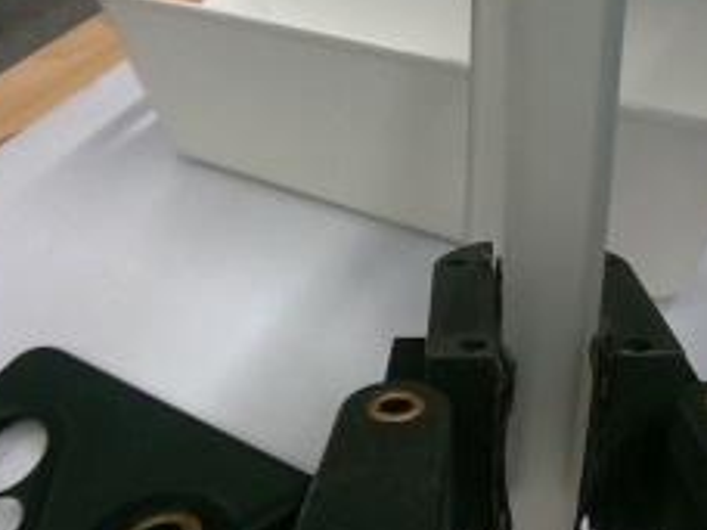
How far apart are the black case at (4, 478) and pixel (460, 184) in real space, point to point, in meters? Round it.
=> 0.19
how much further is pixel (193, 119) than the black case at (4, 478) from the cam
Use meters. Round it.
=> 0.09
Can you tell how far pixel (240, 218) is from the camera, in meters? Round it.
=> 0.33
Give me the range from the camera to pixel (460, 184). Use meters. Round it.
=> 0.26
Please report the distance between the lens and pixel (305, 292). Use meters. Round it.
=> 0.29
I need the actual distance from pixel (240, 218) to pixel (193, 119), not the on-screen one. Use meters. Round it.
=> 0.05
